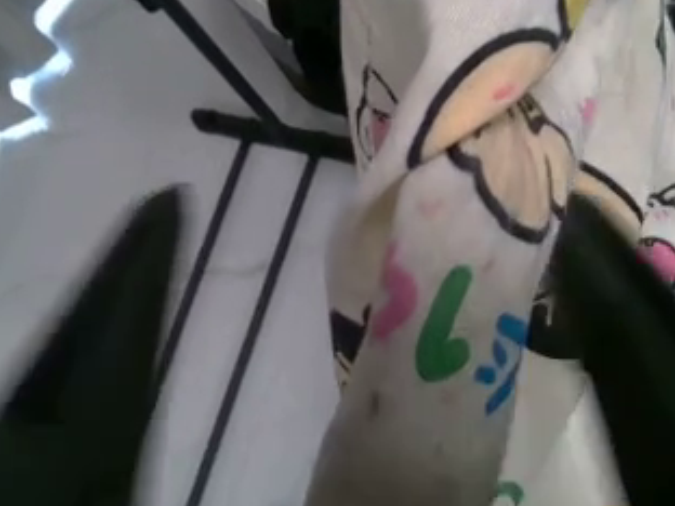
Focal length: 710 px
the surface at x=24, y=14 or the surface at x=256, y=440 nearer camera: surface at x=256, y=440
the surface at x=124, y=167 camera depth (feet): 4.5
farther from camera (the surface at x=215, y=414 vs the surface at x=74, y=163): surface at x=74, y=163
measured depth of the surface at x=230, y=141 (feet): 4.3
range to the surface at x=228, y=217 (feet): 4.2
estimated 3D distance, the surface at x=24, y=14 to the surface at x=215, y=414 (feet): 3.4
